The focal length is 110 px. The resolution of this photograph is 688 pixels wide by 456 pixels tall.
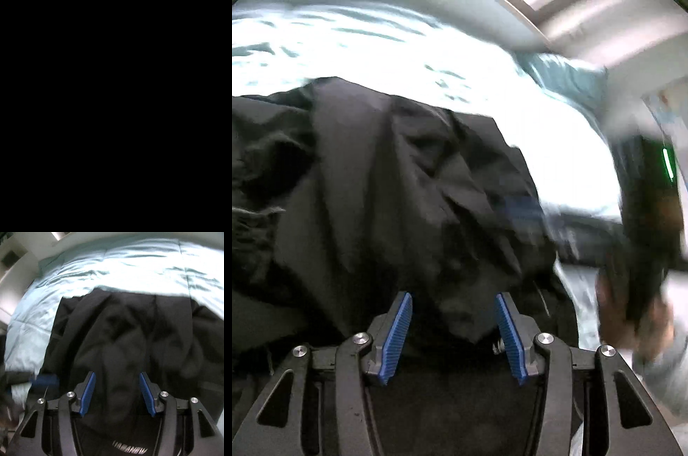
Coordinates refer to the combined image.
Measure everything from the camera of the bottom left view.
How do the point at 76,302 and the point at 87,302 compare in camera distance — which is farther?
the point at 76,302

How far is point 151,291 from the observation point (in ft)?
0.850

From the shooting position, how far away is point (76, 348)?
7.54 inches

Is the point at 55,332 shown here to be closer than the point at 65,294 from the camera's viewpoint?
Yes

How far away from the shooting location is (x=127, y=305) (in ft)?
0.556

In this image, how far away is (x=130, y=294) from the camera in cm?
18.2

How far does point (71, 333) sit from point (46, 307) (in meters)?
0.378

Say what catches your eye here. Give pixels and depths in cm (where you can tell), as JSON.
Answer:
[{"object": "pale blue quilted bed", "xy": [135, 266], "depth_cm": 31.7}, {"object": "shelf", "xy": [1, 270]}]

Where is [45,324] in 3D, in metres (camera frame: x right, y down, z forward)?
(-0.285, -0.082, 0.383)

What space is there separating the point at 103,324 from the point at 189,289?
0.890 ft

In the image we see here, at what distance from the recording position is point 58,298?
412mm

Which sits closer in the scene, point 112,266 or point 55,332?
point 55,332

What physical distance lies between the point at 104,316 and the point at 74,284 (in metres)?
0.347

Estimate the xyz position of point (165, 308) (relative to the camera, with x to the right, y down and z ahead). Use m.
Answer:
(0.084, -0.056, 0.145)

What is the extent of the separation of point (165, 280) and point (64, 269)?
58.0cm

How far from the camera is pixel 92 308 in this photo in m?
0.190

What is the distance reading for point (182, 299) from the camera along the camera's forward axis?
14.1cm

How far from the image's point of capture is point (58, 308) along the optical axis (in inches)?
10.46
